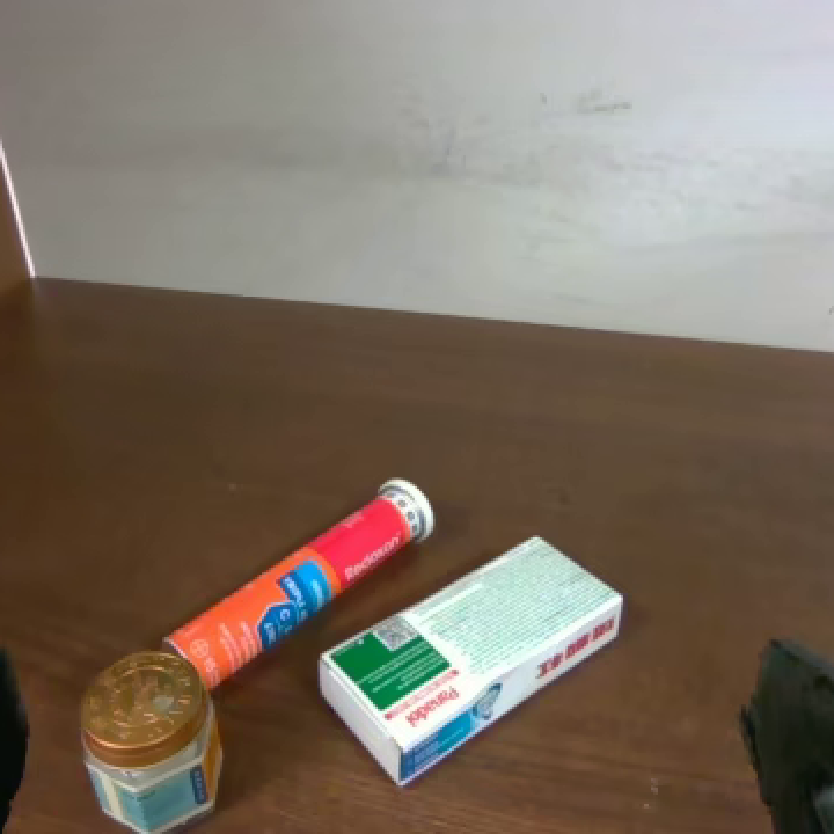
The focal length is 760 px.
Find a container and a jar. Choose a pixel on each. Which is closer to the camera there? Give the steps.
Container: at (249, 622), depth ~ 30.7 cm
Jar: at (151, 742), depth ~ 22.9 cm
Comparison: 22.9 < 30.7
Answer: jar
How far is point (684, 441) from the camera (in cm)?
46.6
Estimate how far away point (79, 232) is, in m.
0.709
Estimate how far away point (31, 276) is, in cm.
75.1
